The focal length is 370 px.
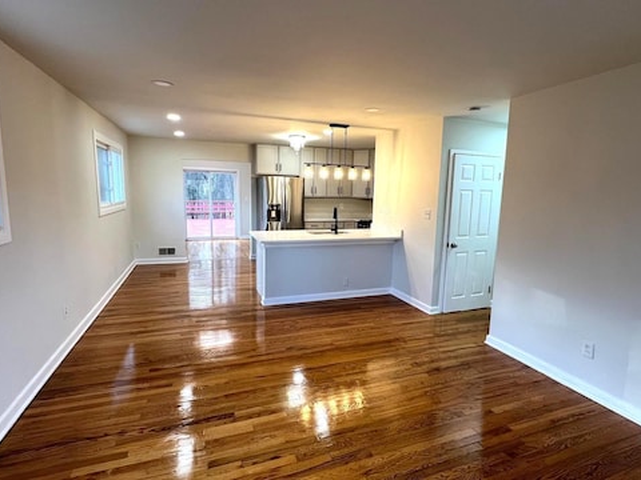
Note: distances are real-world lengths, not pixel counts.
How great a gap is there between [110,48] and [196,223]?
7.49m

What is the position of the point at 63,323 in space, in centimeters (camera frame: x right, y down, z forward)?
(-224, 73, 329)

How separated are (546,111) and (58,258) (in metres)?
4.26

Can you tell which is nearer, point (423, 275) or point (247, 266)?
point (423, 275)

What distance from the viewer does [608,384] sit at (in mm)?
2615

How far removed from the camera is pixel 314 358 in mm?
3324

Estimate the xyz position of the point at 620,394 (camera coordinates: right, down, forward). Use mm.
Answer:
(2131, 1096, 2542)

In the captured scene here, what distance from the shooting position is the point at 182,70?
274 centimetres

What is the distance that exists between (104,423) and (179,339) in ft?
4.27

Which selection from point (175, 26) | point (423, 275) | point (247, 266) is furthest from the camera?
point (247, 266)

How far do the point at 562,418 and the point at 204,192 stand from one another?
8580 mm

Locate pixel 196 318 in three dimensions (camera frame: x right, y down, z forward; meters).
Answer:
(-1.41, 0.89, 4.26)

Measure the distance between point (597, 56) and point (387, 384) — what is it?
2.65 metres

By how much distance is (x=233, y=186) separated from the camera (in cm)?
891

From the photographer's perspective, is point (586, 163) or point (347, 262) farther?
point (347, 262)

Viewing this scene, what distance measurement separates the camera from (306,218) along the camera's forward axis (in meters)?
8.38

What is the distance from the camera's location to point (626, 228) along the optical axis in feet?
8.02

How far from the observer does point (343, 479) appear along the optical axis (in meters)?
1.94

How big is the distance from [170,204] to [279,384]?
5.25 metres

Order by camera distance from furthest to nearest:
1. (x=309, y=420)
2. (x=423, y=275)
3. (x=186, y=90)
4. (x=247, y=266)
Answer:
(x=247, y=266), (x=423, y=275), (x=186, y=90), (x=309, y=420)

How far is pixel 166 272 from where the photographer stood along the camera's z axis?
6.40 m

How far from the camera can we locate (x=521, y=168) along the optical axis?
10.6 ft

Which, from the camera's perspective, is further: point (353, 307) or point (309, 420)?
point (353, 307)
